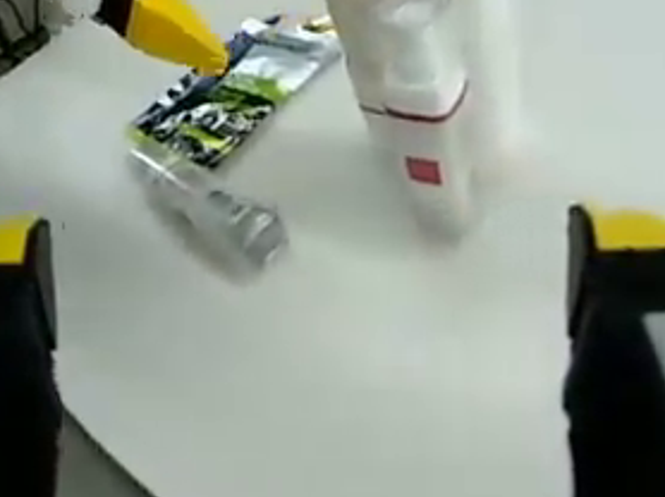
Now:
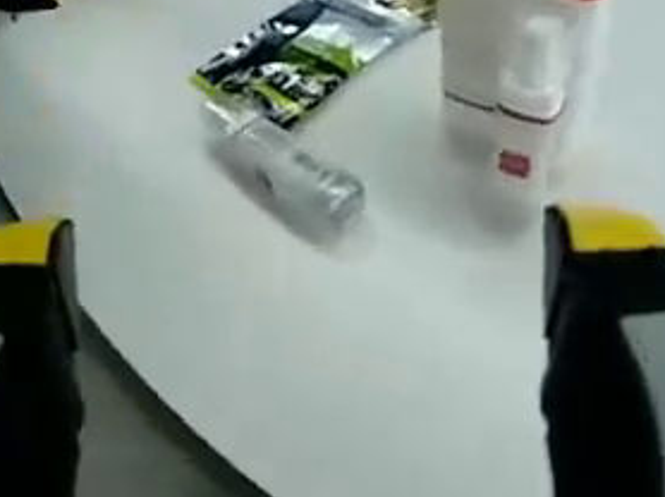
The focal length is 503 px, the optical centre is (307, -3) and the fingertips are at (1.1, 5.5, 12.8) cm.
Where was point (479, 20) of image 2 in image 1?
[363, 20]
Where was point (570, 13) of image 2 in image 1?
out of view
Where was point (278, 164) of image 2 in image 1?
[195, 203]
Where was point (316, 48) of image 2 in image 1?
[245, 84]
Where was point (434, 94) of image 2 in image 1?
[356, 111]
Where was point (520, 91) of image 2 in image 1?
[403, 89]
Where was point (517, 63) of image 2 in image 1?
[396, 58]
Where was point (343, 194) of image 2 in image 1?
[258, 226]
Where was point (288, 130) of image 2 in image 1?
[213, 169]
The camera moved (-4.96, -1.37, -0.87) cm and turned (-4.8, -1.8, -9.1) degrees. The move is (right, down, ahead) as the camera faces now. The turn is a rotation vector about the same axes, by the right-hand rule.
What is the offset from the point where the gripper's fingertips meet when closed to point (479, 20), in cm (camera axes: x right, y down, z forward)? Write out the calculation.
Match in image 1: (363, 20)
Lens distortion: small
With the camera's turn undone = (363, 20) rotated by (4.8, 1.8, 9.1) degrees = (378, -12)
Parallax in x = 378 − 479 = -101 px
Pixels from centre = 378 − 307 = 71 px
Depth = (focal length × move right − pixels from centre × move ahead) / parallax = (503 × (-4.96) − 71 × (-0.87)) / (-101) = (-2494.88 − (-61.77)) / (-101) = -2433.11 / (-101) = 24.1 cm
Right of the camera ≈ 8.6 cm
Down from the camera ≈ 1.2 cm
Offset = (right, down, depth) − fingertips = (8.6, 1.2, 24.1) − (1.1, 5.5, 12.8) = (7.5, -4.3, 11.3) cm
Would the fingertips close on that exact spot? no
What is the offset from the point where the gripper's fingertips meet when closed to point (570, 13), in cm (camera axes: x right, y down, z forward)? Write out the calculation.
Match in image 1: out of view, so can't triangulate
Estimated depth ≈ 19.2 cm
Right of the camera ≈ 11.1 cm
Down from the camera ≈ 0.7 cm
Offset = (right, down, depth) − fingertips = (11.1, 0.7, 19.2) − (1.1, 5.5, 12.8) = (10.0, -4.8, 6.4) cm
Would the fingertips close on that exact spot? no
